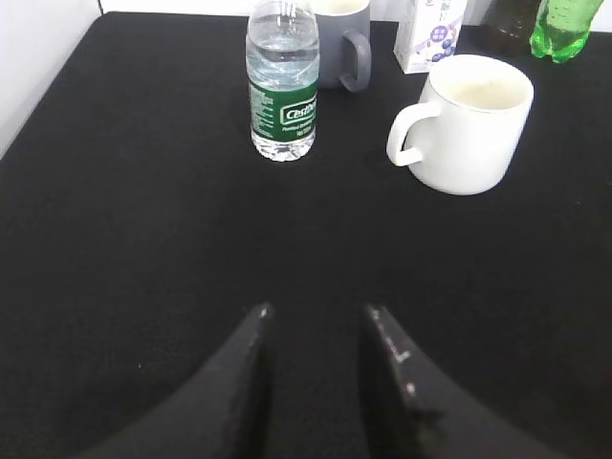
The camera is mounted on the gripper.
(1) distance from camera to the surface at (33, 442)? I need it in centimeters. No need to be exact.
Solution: 26 centimeters
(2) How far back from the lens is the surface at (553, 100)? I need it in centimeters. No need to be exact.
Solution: 51 centimeters
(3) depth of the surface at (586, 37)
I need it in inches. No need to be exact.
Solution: 22 inches
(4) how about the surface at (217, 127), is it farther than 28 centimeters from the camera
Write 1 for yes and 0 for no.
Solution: 1
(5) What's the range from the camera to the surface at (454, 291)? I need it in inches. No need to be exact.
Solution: 13 inches
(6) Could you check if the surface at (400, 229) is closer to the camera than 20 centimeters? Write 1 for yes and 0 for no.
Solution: 0
